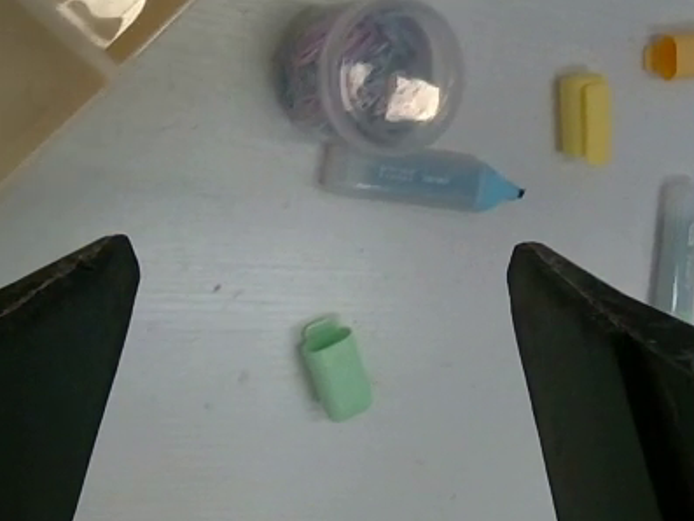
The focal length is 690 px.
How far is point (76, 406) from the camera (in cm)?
12.0
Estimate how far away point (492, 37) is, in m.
0.323
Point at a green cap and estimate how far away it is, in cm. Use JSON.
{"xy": [331, 354], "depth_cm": 30.2}
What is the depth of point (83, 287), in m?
0.124
